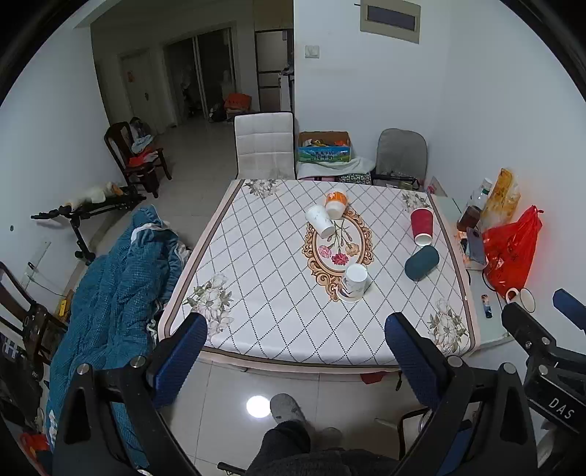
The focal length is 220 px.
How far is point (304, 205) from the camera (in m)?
0.802
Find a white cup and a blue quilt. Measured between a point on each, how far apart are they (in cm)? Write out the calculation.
White cup: at (316, 215), depth ≈ 67.8 cm
Blue quilt: at (123, 288), depth ≈ 83.3 cm
Difference across the image ≈ 93.7 cm
Depth difference = 83.3 - 67.8 = 15.5 cm
Straight-line distance = sqrt(difference across the image^2 + depth difference^2) = sqrt(93.7^2 + 15.5^2) = 95.0 cm
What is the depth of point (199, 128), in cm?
358.3
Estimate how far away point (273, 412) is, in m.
0.883
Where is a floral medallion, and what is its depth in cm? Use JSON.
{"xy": [330, 255], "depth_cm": 65.2}
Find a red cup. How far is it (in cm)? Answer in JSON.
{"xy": [422, 217], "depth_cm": 66.1}
